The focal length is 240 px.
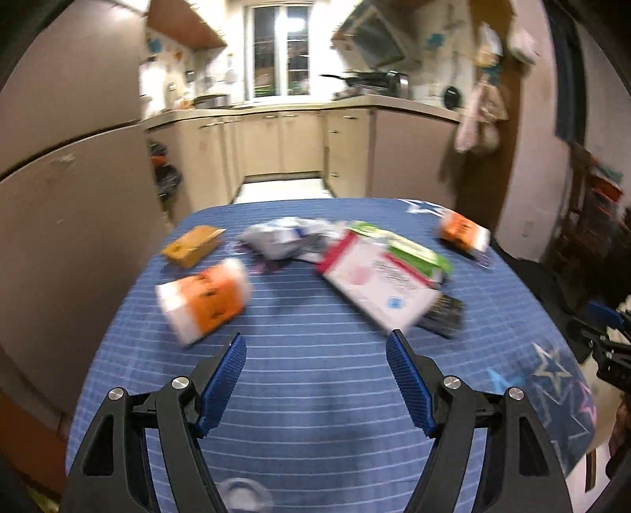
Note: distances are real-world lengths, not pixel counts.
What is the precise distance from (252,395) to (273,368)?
3.1cm

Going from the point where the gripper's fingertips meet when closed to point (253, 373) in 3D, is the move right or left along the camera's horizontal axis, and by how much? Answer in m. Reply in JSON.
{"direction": "left", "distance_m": 0.053}

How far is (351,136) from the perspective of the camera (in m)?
1.156

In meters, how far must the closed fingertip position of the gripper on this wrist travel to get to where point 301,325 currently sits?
0.106

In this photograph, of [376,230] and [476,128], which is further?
[476,128]

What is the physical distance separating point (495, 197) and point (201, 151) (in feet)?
4.699

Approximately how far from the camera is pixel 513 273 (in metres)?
0.293

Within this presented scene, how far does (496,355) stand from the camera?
7.32 inches

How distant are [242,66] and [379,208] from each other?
274.4cm

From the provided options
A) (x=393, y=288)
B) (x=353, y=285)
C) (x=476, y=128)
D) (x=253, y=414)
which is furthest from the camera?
(x=476, y=128)

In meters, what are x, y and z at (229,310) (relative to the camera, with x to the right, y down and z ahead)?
(-0.082, 0.041, 0.219)

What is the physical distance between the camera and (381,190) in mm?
1045

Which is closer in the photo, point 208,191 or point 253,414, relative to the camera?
point 253,414

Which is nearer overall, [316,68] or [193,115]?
[193,115]

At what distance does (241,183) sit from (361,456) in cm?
235.9

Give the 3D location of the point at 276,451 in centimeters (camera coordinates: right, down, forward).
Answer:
(-2.8, 13.2, 13.6)

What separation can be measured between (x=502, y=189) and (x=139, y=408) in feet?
3.906

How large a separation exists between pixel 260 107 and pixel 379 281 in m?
2.511

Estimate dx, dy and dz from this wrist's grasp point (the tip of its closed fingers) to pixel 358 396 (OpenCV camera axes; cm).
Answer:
(3.5, 6.8, 4.1)

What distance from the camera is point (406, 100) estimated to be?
773 millimetres

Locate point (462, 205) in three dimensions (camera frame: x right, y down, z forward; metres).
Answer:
(0.766, -0.323, 1.067)

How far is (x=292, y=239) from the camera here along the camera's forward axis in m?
0.270

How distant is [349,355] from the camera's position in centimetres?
20.4

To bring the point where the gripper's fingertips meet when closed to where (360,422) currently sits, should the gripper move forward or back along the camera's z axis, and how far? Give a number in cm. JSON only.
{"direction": "forward", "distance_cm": 2.3}

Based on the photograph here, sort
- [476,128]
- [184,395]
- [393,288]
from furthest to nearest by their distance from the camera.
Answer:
[476,128] → [393,288] → [184,395]

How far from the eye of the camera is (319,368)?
195 mm

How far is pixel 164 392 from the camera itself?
0.206 feet
